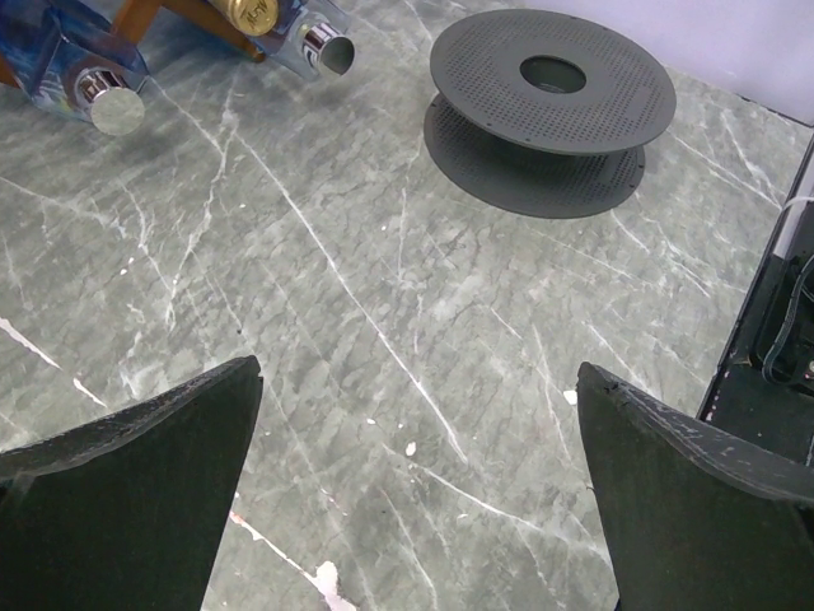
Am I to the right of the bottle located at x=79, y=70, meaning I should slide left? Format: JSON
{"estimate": true}
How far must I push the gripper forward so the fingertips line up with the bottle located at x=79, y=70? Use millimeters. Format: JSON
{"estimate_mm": 256}
